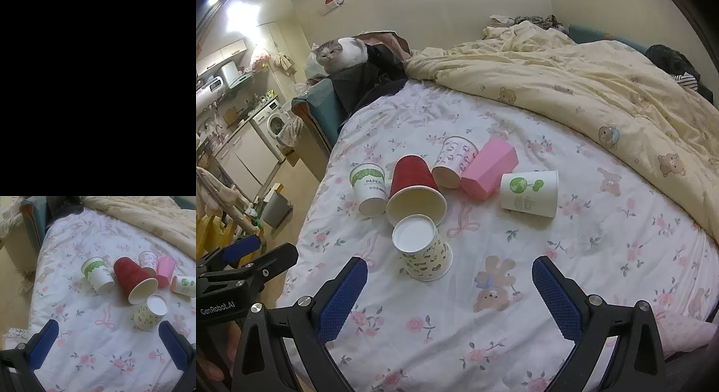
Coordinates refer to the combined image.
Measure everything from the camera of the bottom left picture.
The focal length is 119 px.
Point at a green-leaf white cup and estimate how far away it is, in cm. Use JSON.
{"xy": [98, 274], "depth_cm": 28.4}
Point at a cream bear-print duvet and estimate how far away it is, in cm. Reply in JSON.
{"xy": [193, 221], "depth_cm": 61.2}
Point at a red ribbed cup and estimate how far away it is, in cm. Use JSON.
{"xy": [132, 279], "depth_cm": 26.9}
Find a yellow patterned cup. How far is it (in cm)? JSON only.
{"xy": [149, 315], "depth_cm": 22.7}
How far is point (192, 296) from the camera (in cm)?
31.0
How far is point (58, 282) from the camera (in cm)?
30.7
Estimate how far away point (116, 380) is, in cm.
18.0
